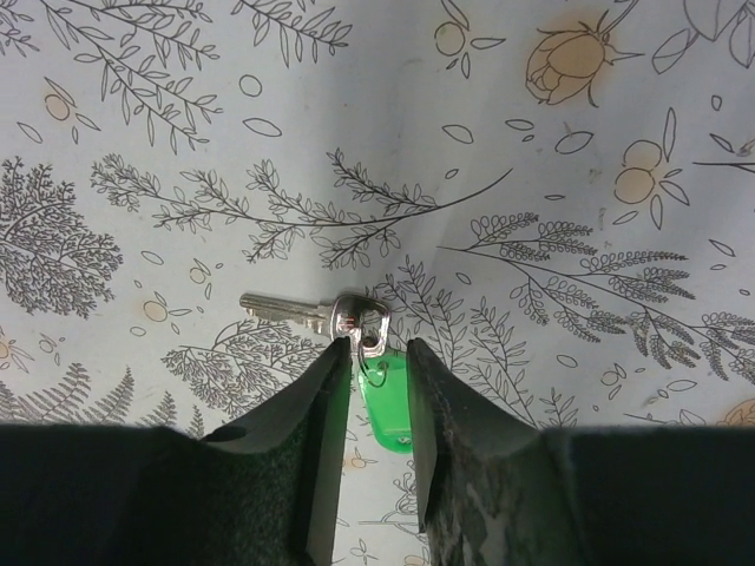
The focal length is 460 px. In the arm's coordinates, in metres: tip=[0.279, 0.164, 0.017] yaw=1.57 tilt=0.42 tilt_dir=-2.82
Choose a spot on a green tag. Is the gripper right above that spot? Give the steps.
Green tag: at (383, 383)
Going straight down, the gripper lands at: (383, 329)
Error right in the image ≈ 0.000 m
Error up in the image ≈ -0.024 m
Image right, in the arm's axes = (cos(yaw), sin(yaw)) = (cos(1.57), sin(1.57)) = (0.001, 1.000)
Image up, in the arm's axes = (-sin(yaw), cos(yaw)) = (-1.000, 0.001)
Move = error right * image right + error up * image up = 0.000 * (0.001, 1.000) + (-0.024) * (-1.000, 0.001) = (0.024, 0.000) m
Goal = tip + move = (0.279, 0.164) + (0.024, 0.000) = (0.303, 0.164) m
Distance to move = sqrt(0.024^2 + 0.000^2) = 0.024 m
Lined up (within 0.02 m)? 0.024 >= 0.02, so no
